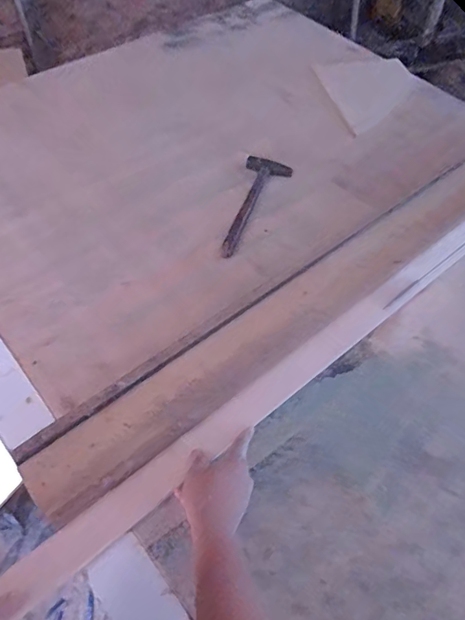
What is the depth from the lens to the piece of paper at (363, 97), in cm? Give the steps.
Opposite edges: (316, 65), (359, 134)
Actual size across the line of sight ≈ 21.9 cm
Apparent size = √((359 - 316)² + (134 - 65)²) = 81 px
Focal length ≈ 450 px
Distance = focal length · actual size / apparent size = 450 · 21.9 / 81 = 121.7 cm
